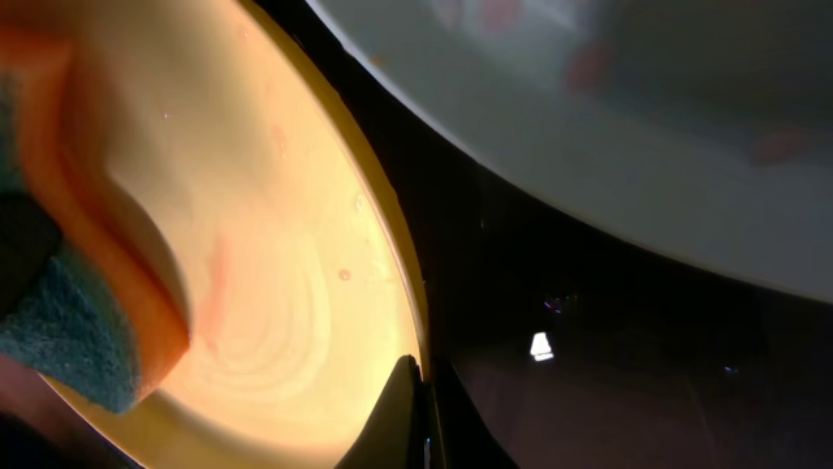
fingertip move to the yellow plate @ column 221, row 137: Left 0.046 meters, up 0.050 meters, forward 0.029 meters
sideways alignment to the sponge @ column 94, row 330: Left 0.089 meters
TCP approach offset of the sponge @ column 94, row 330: 0.023 meters
